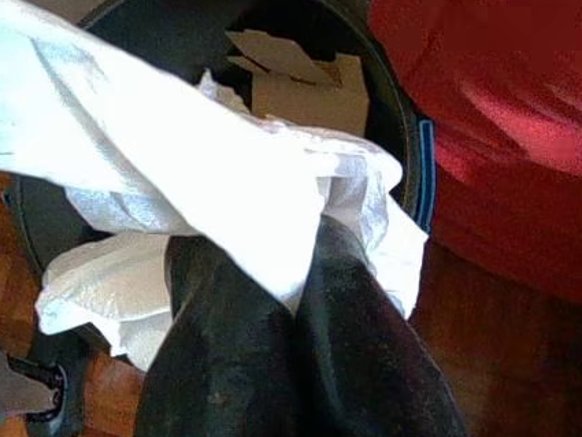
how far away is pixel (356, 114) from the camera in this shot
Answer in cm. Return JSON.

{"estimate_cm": 42}

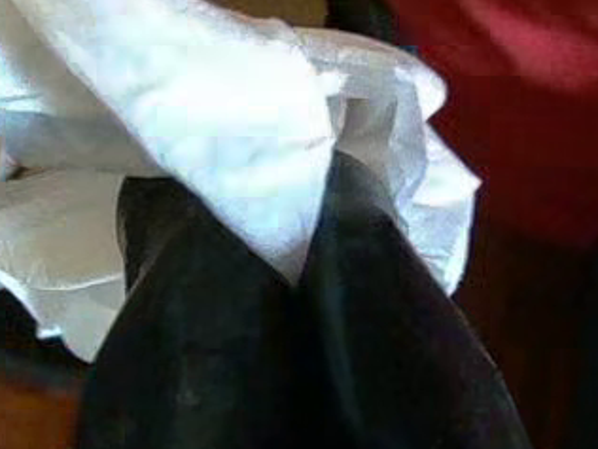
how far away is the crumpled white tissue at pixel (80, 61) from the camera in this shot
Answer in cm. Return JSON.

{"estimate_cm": 6}

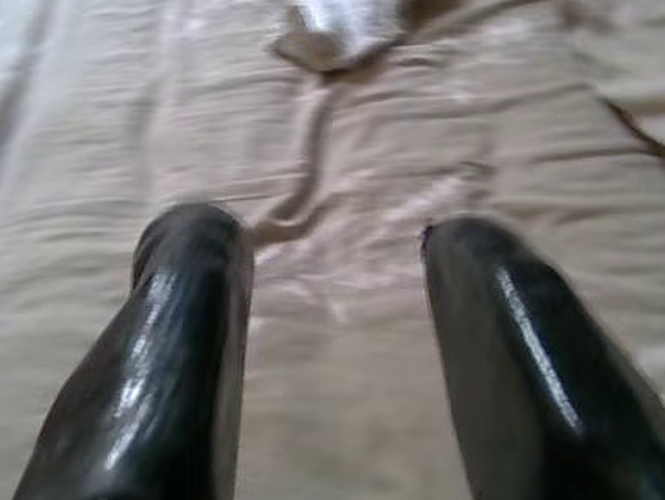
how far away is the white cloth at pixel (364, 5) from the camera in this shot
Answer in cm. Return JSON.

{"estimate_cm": 51}

